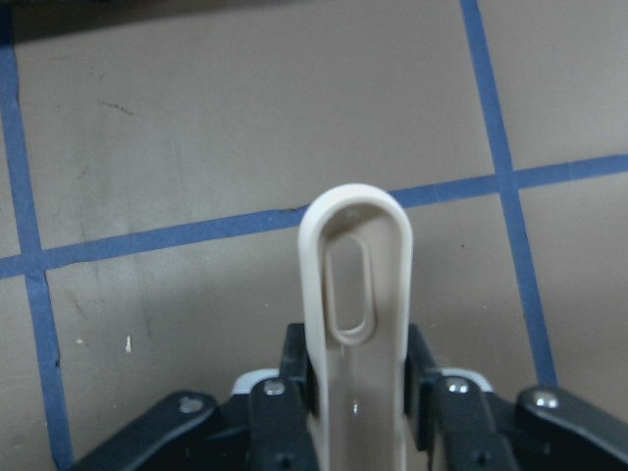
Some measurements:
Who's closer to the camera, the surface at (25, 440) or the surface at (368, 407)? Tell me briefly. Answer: I'd say the surface at (368, 407).
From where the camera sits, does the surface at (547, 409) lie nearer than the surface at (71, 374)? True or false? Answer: true
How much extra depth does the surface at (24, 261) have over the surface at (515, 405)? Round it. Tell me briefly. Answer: It's 11 cm farther away.
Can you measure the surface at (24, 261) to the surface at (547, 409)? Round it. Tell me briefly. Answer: Best guess: 23 cm.
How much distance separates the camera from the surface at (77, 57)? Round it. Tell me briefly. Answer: It's 23 cm away.
